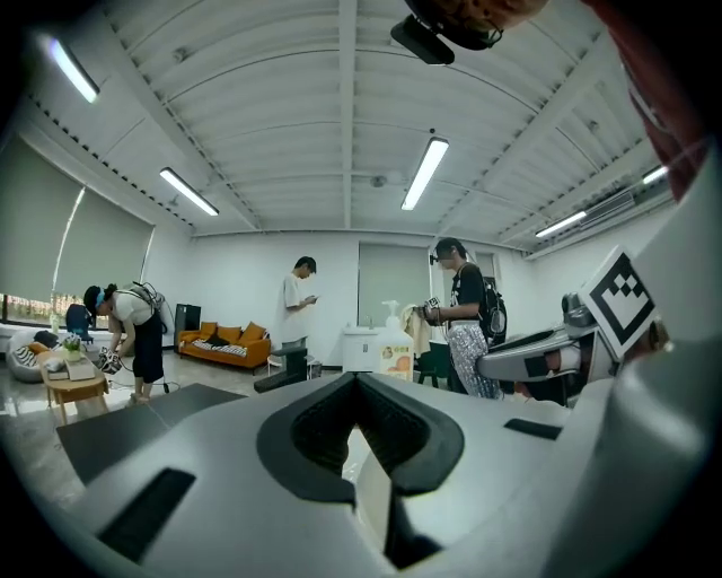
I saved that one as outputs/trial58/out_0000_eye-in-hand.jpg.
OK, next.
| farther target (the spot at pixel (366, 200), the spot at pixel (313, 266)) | spot at pixel (366, 200) |
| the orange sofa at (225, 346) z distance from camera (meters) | 2.5 |
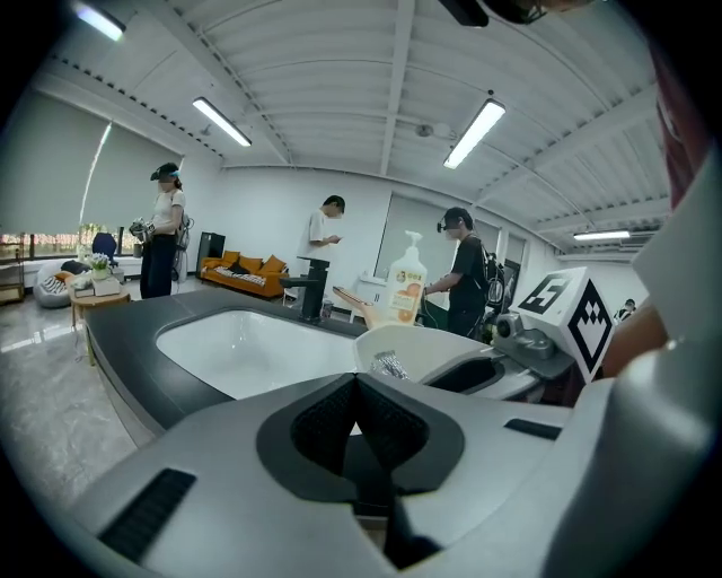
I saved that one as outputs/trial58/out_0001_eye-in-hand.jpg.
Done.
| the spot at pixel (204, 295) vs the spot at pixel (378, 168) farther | spot at pixel (378, 168) |
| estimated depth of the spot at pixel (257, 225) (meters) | 3.2 |
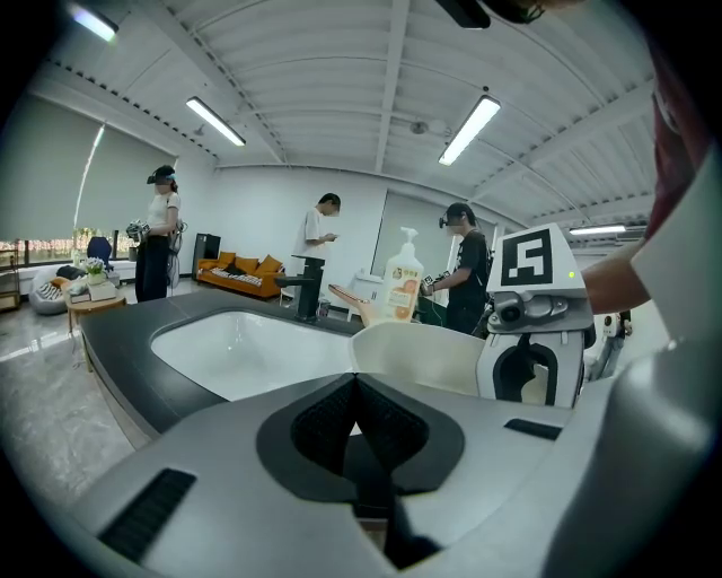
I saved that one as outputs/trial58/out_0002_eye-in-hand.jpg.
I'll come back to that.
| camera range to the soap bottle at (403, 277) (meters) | 0.4 |
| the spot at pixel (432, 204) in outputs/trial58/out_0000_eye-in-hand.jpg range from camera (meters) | 2.6 |
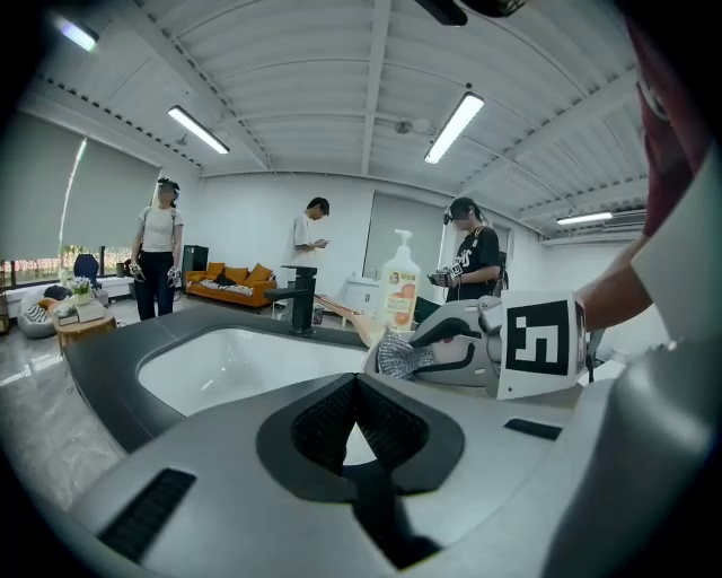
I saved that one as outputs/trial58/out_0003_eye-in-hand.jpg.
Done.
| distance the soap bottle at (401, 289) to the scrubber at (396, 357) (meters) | 0.2 |
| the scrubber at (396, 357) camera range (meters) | 0.2 |
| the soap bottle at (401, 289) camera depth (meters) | 0.4 |
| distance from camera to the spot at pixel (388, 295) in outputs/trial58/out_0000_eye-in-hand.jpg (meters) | 3.3 |
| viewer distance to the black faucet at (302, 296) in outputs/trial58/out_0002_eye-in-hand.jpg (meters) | 0.5 |
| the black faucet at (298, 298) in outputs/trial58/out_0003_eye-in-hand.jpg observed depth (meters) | 0.4 |
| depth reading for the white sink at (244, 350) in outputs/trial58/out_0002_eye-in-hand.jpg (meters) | 0.4 |
